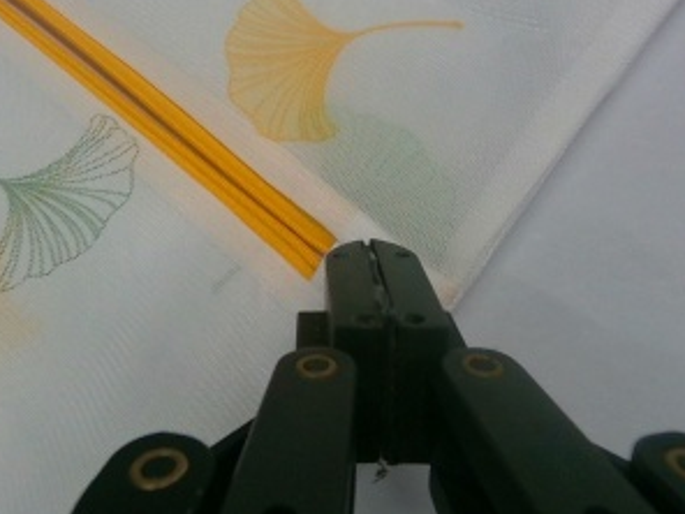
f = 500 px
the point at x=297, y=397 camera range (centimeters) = 6.3
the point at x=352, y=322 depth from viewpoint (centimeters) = 7.4
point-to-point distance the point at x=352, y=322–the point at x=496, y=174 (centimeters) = 6.4
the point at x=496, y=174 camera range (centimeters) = 11.9
